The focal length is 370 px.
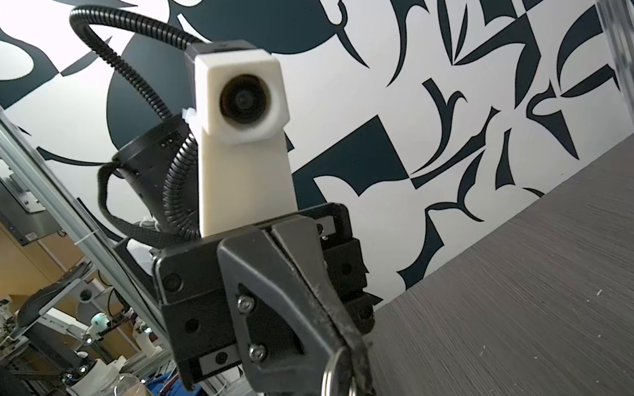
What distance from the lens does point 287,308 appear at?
127mm

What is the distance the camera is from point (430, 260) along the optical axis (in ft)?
2.541

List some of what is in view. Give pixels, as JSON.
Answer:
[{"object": "small silver split ring", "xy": [332, 383]}]

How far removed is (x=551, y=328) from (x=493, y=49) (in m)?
0.486

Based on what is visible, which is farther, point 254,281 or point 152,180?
point 152,180

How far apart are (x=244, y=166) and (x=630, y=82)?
86.7cm

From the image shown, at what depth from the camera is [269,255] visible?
0.149 m

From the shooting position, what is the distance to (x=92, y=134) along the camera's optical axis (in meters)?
0.655

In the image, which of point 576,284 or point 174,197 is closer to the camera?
point 174,197

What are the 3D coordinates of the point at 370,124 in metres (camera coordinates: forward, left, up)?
(0.702, -0.103, 0.129)

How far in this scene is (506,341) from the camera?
474mm

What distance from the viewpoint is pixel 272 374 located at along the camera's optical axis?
14.6 centimetres

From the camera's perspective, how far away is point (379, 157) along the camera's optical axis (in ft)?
2.353

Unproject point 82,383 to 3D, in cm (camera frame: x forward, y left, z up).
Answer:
(111.3, 69.7, -52.2)

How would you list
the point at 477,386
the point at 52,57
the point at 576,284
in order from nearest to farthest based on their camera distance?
1. the point at 477,386
2. the point at 576,284
3. the point at 52,57

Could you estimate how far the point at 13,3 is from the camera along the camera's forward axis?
0.606 meters

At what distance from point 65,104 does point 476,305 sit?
2.436 ft

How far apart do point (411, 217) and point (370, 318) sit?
0.585m
